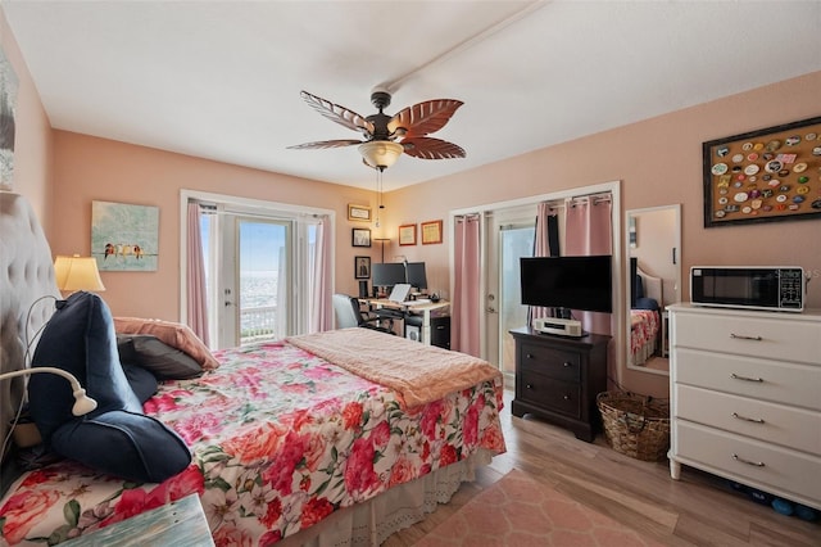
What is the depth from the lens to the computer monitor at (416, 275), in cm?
441.0
